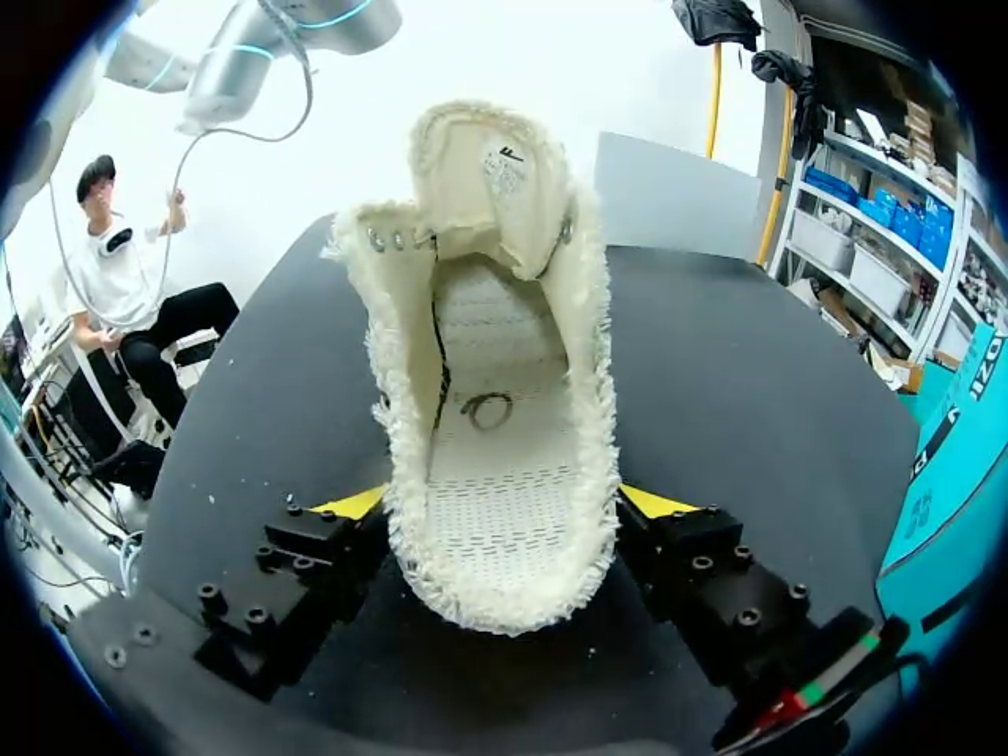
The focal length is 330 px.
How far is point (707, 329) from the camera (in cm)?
23.2
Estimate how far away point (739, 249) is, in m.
0.397
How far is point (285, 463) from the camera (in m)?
0.133
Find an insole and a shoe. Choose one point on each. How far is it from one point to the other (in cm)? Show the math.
Insole: at (501, 463), depth: about 12.9 cm
Shoe: at (520, 331), depth: about 18.0 cm
Difference in the image plane: about 6.0 cm
Depth difference = 18.0 - 12.9 = 5.1 cm
Straight-line distance = sqrt(difference in the image plane^2 + depth difference^2) = sqrt(6.0^2 + 5.1^2) = 7.9 cm
